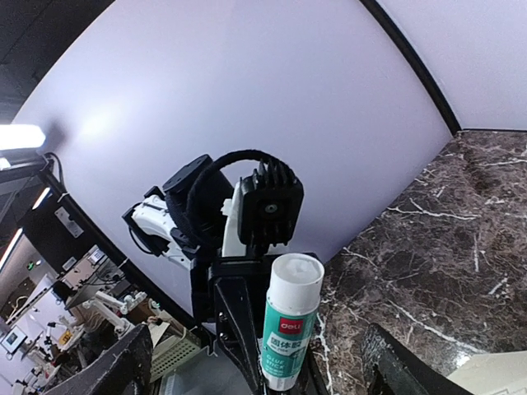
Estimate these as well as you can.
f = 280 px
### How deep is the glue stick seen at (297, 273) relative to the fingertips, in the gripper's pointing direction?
2.5 centimeters

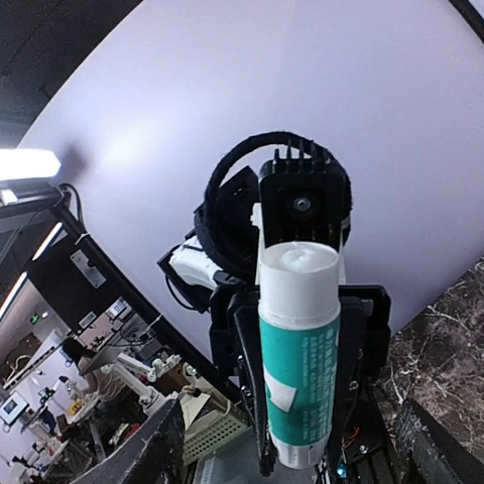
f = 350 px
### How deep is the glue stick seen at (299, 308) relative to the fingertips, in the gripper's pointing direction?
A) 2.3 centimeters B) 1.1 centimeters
B

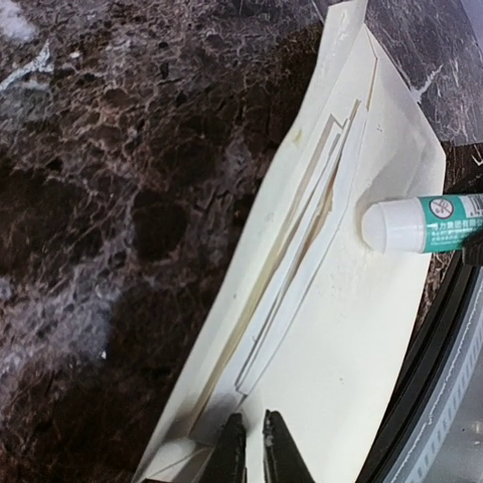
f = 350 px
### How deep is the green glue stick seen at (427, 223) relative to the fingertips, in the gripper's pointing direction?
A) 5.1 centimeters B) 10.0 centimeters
A

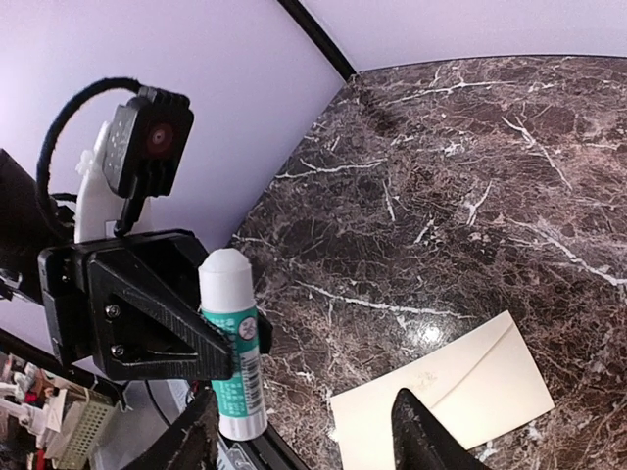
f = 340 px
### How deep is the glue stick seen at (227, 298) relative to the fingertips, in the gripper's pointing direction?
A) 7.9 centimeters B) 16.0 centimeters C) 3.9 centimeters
C

